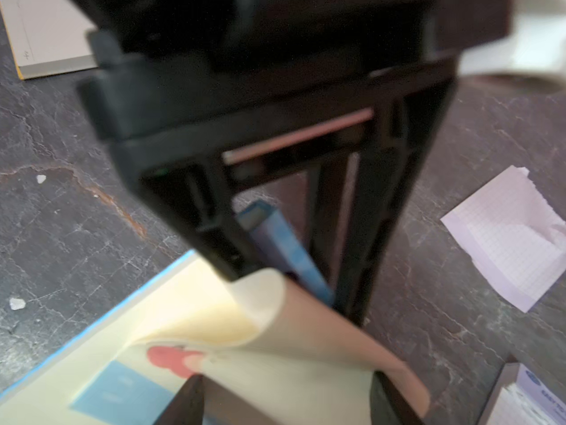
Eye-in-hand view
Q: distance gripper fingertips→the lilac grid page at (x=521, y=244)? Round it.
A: 26 centimeters
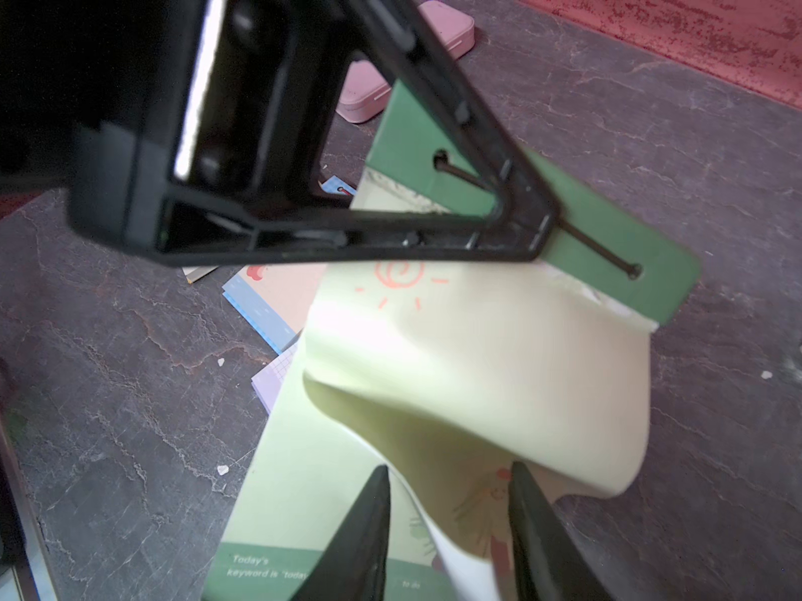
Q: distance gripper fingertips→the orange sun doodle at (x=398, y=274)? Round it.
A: 6 centimeters
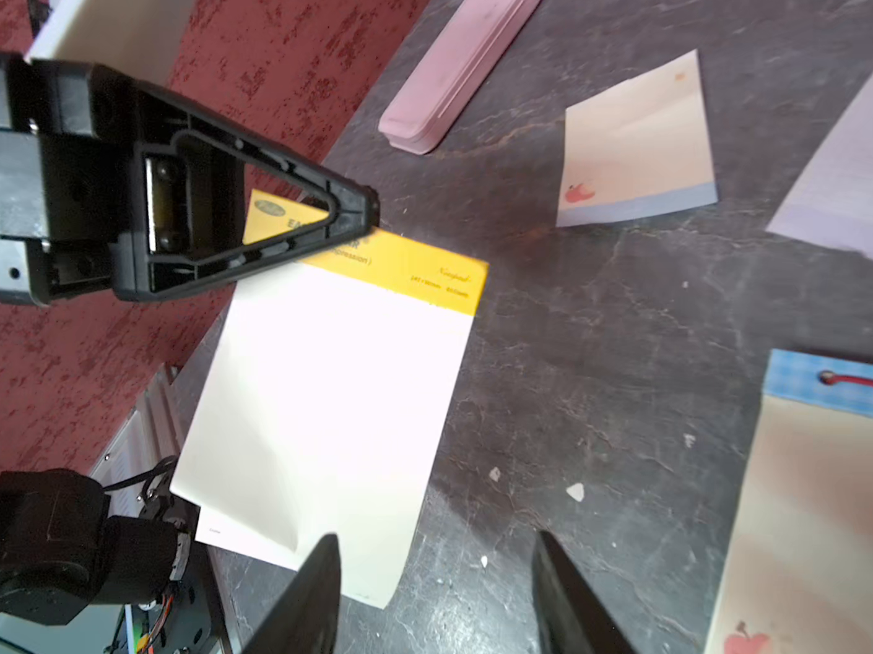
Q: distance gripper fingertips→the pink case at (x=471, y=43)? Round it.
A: 45 centimeters
